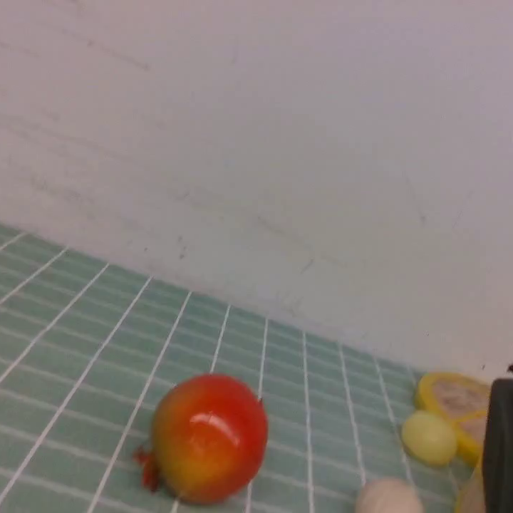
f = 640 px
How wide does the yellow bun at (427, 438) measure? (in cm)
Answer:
5.3 centimetres
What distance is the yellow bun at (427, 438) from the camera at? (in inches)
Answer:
21.9 inches
